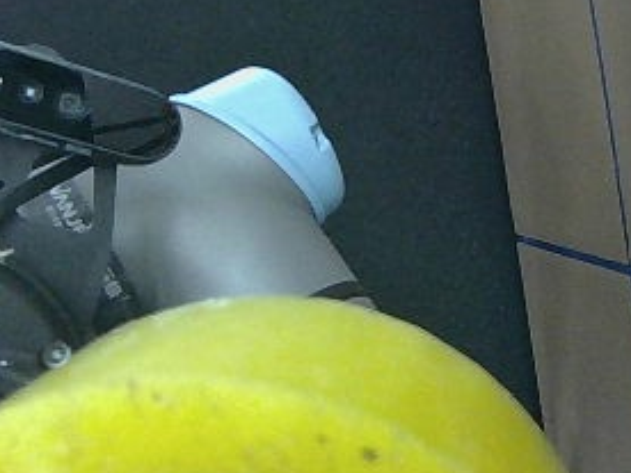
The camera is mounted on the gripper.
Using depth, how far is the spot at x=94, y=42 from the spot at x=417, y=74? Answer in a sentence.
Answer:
The segment joining the spot at x=94, y=42 and the spot at x=417, y=74 has a length of 1.3 feet.
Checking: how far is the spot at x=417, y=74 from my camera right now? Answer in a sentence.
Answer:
Relative to the camera, the spot at x=417, y=74 sits at a depth of 4.4 feet.
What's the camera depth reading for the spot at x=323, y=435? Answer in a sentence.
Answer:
The spot at x=323, y=435 has a depth from the camera of 0.4 feet.
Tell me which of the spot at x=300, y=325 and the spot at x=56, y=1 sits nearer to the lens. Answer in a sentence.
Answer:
Between the spot at x=300, y=325 and the spot at x=56, y=1, the lens is nearest to the spot at x=300, y=325.
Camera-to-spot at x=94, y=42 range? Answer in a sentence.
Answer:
From the lens, the spot at x=94, y=42 is about 4.3 feet away.
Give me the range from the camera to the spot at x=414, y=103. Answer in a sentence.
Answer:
The depth at the spot at x=414, y=103 is 4.4 feet.
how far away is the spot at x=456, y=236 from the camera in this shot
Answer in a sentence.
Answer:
From where the picture was taken, the spot at x=456, y=236 is about 4.4 feet away.
